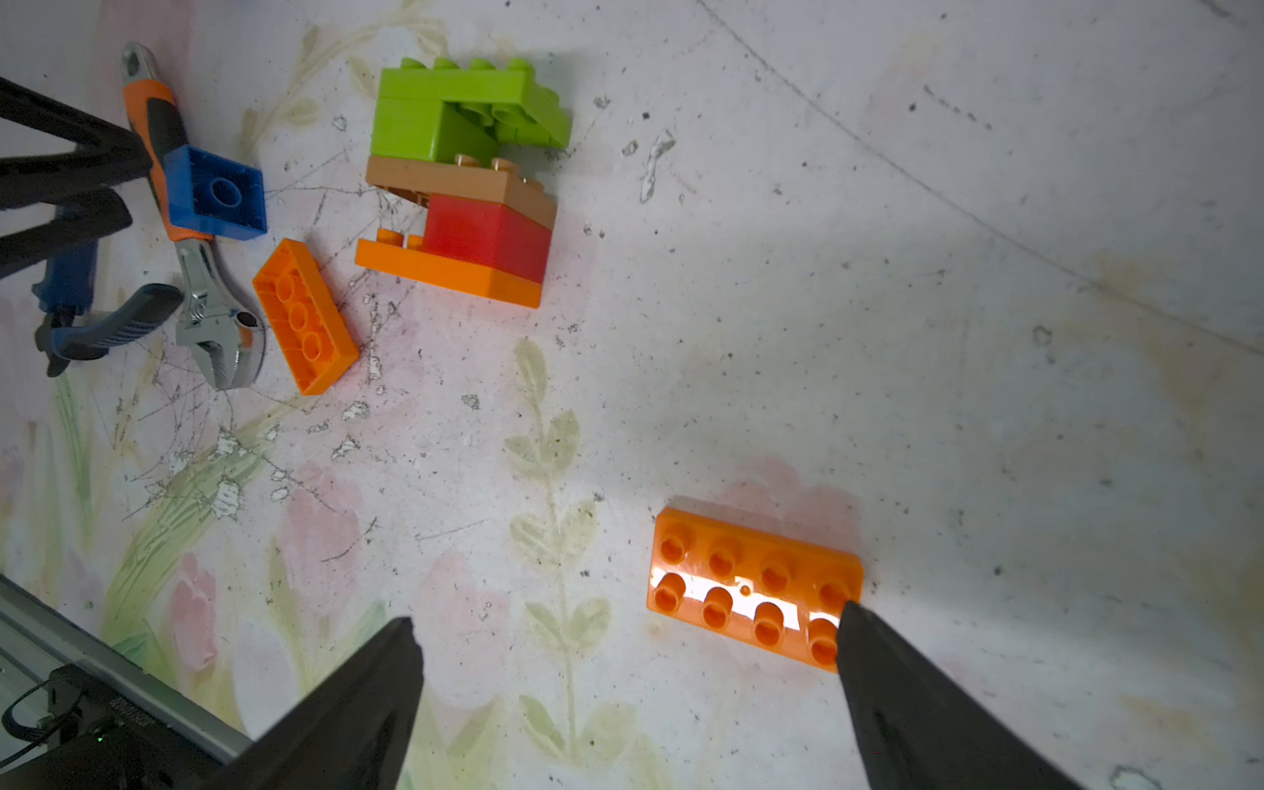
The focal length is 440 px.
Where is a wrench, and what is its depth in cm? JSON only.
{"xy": [217, 327], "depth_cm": 23.1}
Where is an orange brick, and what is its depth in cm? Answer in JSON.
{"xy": [761, 588], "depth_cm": 13.6}
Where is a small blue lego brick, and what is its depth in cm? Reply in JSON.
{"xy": [212, 187], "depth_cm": 21.9}
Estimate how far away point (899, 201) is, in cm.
13.0
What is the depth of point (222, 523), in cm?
25.7
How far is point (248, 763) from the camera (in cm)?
6.0
